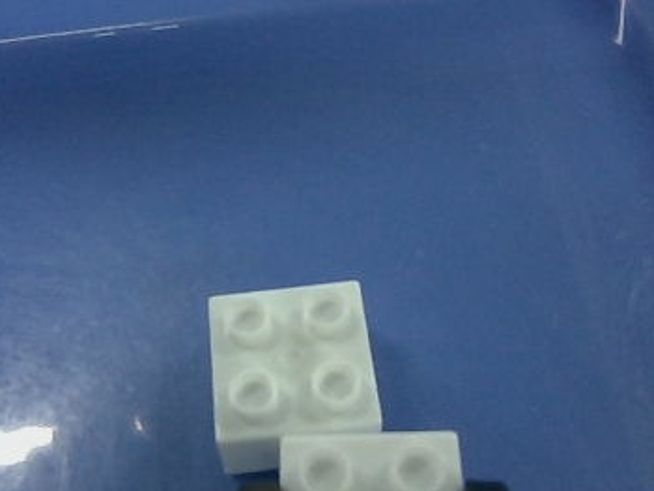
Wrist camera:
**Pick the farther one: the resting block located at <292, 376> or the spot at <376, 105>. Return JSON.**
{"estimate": "spot at <376, 105>"}

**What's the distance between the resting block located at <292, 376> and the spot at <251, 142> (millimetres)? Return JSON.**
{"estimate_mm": 78}

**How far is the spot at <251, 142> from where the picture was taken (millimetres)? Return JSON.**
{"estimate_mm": 226}

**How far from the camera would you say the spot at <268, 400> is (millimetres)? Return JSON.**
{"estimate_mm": 165}

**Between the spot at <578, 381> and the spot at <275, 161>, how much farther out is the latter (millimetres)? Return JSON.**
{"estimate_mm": 33}

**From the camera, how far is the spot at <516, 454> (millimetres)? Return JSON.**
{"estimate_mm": 182}

